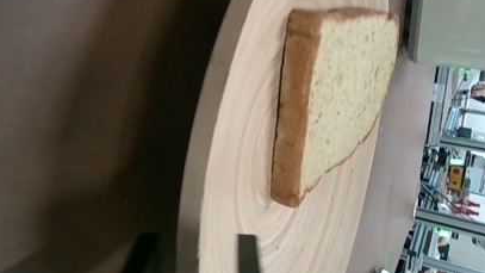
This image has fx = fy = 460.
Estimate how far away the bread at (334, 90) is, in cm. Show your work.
Real span ≈ 11.1 cm
Edge pixels: (324, 172), (345, 8)
Apparent span = √((345 - 324)² + (172 - 8)²) = 165 px
Depth = focal length · real span / apparent span = 460 · 11.1 / 165 = 30.9 cm
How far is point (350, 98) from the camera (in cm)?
32.1
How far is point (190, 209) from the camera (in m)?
0.152
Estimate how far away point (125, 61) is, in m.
0.173
